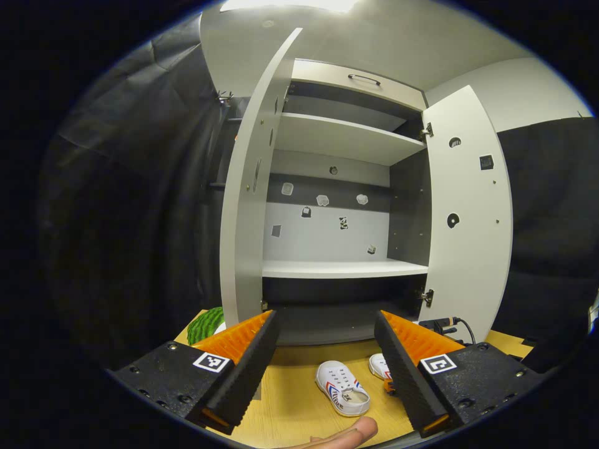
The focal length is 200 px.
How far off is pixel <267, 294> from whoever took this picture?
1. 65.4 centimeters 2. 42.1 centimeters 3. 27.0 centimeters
1
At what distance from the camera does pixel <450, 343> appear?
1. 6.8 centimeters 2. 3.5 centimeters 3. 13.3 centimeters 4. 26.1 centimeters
1
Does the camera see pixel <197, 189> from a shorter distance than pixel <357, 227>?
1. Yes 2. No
2
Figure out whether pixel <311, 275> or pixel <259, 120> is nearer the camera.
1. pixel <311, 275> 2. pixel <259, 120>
2
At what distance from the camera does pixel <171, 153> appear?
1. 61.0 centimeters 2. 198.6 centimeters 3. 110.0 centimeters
1
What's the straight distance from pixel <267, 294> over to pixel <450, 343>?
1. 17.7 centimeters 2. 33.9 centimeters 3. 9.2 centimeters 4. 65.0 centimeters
4
